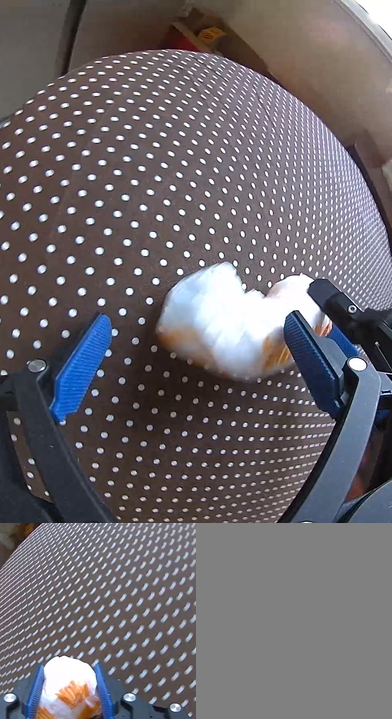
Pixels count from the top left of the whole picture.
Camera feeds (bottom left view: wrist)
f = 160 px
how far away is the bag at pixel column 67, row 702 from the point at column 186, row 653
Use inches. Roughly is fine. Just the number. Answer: 4
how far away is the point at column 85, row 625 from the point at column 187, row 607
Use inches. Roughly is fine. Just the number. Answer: 4
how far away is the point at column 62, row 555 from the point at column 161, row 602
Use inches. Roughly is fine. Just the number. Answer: 7
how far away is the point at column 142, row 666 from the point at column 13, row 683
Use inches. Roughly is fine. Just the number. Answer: 6
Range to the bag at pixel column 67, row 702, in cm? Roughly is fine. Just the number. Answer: 10
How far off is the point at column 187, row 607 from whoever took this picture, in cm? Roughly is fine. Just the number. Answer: 13
